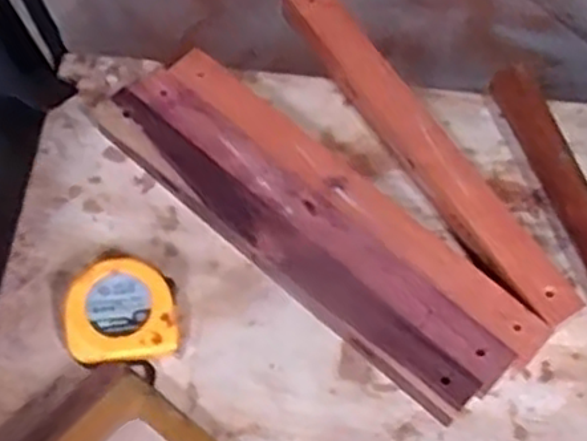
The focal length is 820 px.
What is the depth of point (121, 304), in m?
0.519
